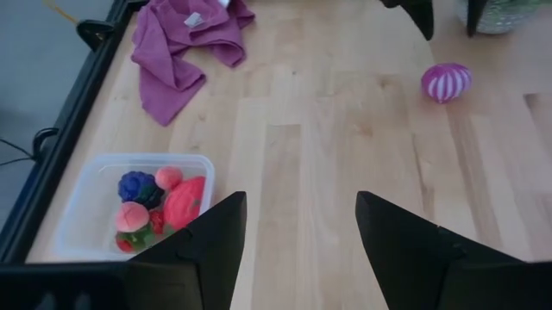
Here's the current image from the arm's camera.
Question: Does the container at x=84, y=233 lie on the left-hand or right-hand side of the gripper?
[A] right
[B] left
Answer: [B] left

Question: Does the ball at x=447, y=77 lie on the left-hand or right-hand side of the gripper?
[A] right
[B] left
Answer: [A] right

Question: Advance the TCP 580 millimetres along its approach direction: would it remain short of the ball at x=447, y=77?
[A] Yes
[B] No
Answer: [B] No

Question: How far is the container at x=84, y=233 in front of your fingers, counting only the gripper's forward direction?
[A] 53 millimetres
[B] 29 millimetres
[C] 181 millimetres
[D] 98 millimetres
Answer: [C] 181 millimetres

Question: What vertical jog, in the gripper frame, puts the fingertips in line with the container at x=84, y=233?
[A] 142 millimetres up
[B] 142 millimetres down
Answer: [B] 142 millimetres down

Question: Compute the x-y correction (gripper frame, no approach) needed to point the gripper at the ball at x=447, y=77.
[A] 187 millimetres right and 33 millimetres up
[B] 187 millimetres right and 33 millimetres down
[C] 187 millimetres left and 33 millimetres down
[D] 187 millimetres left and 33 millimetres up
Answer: [A] 187 millimetres right and 33 millimetres up

